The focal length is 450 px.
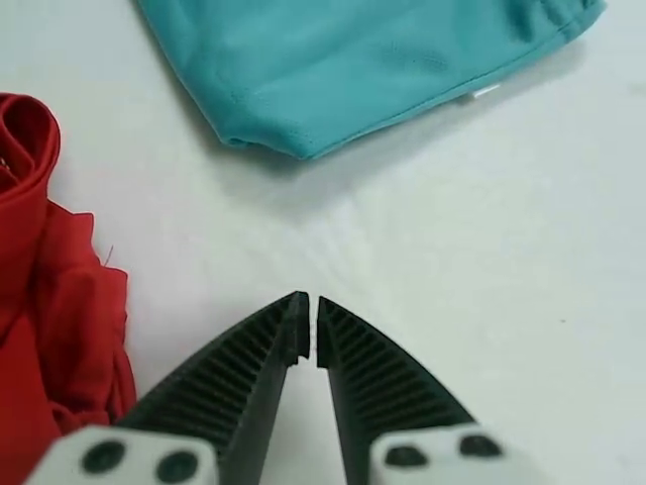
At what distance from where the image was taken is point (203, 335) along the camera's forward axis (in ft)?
0.534

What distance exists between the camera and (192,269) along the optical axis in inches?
6.70

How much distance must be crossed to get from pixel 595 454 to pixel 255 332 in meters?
0.111

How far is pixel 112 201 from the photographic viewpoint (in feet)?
0.595

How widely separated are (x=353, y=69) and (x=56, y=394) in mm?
149

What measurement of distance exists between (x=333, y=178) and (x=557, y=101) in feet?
0.294

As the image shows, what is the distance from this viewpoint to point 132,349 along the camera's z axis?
0.164 metres

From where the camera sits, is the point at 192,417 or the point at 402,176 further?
the point at 402,176

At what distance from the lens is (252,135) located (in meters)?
0.159

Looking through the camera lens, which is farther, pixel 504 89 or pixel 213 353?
pixel 504 89

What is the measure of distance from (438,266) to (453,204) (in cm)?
2.4

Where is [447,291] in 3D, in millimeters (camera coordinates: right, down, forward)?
(40, 17, 158)

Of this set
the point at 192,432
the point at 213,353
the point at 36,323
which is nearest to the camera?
the point at 192,432

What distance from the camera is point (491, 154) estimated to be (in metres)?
0.170

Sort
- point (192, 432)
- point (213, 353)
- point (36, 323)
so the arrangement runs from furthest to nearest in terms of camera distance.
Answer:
point (36, 323) > point (213, 353) > point (192, 432)

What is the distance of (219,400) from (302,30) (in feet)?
0.438

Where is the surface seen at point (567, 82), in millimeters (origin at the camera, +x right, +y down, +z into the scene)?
(90, -61, 175)

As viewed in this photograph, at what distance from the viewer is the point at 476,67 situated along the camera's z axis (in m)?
0.166

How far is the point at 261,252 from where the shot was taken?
169 millimetres

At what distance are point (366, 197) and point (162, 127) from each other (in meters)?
0.090

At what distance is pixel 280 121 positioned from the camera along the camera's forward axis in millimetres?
154

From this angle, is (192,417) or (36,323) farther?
(36,323)

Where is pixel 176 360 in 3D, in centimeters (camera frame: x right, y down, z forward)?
(-5.6, 4.1, 16.1)
